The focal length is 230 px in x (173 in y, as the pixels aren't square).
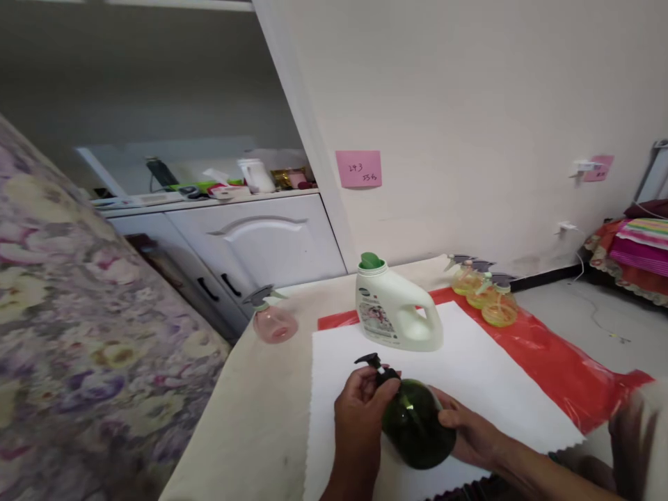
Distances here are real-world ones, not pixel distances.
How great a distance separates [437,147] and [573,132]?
0.57 meters

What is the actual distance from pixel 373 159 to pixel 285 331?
0.70 m

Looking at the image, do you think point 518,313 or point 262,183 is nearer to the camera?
point 518,313

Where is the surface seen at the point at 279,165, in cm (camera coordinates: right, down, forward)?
(-18.9, -42.2, 93.7)

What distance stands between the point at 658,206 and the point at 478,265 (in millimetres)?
969

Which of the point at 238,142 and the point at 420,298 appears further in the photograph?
the point at 238,142

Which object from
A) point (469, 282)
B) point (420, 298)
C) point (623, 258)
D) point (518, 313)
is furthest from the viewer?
point (623, 258)

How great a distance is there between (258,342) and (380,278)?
0.44m

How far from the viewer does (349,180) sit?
735 millimetres

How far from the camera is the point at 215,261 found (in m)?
0.89

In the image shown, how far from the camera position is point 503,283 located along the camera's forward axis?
0.41m

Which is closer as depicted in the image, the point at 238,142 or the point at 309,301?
the point at 309,301

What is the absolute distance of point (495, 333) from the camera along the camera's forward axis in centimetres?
44.2

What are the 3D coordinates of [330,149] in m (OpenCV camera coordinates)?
(-0.005, -0.391, 0.687)

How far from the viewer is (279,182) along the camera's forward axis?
3.095 feet

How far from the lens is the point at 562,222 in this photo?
0.86m

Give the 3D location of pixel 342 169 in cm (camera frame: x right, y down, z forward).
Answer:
(3.2, -33.2, 71.6)

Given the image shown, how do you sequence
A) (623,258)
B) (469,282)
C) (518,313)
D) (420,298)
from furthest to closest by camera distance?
(623,258) → (469,282) → (518,313) → (420,298)

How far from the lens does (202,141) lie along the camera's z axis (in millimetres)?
996

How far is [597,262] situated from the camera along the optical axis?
2.818 feet

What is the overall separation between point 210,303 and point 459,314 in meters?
0.86

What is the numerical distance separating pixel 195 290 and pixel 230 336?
351 millimetres

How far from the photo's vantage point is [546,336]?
1.295ft
